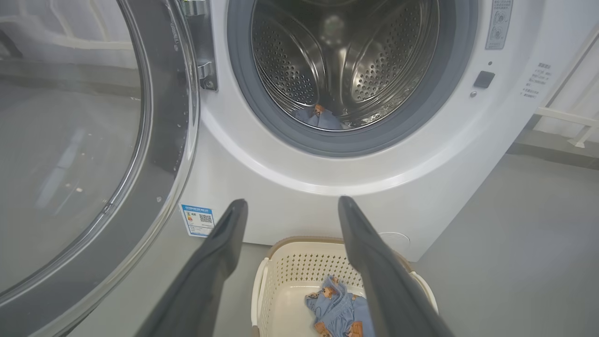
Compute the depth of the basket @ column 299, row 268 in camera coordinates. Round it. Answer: 48 cm
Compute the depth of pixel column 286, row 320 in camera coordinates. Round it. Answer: 44 cm
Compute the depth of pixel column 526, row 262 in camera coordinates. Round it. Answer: 61 cm
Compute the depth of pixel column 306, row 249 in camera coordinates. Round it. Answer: 45 cm
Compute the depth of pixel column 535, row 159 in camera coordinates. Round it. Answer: 112 cm
